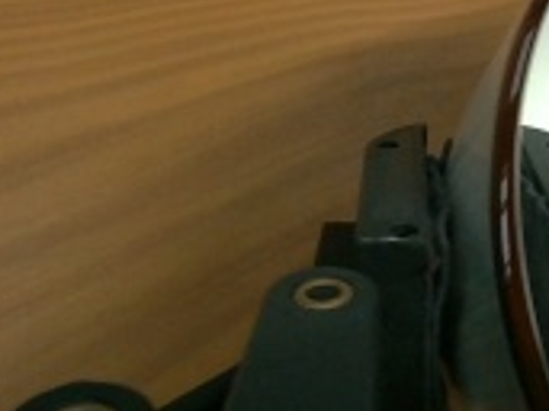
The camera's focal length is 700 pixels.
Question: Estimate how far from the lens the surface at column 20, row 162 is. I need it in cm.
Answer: 13.0 centimetres.

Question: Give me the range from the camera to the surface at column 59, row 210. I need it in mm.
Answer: 127 millimetres.

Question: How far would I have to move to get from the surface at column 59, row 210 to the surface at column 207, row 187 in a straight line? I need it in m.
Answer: 0.025 metres.

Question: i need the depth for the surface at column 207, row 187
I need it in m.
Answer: 0.131 metres.

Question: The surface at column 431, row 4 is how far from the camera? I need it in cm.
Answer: 15.2 centimetres.

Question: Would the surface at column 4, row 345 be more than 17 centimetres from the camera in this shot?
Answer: No.

